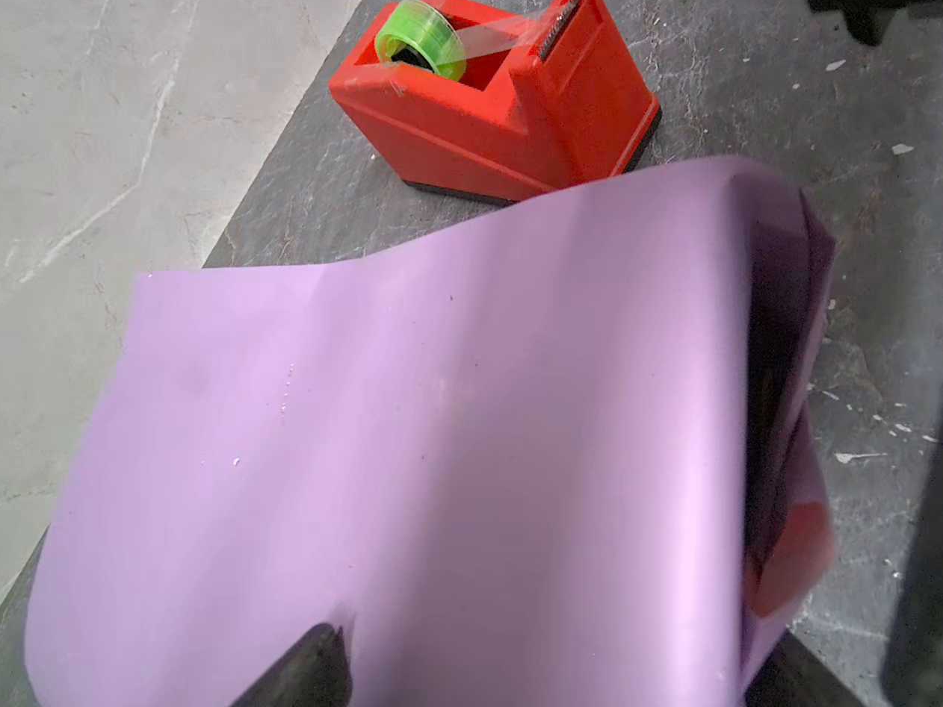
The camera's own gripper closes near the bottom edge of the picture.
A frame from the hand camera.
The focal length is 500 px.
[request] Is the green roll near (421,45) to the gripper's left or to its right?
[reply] left
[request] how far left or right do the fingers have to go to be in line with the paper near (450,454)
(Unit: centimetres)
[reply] left: 1.8
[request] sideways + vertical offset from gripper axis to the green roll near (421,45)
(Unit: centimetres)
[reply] left: 5.2 / up: 11.0
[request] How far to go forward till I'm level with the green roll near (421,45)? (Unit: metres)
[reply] 0.197
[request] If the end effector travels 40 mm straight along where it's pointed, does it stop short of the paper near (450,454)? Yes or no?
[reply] no
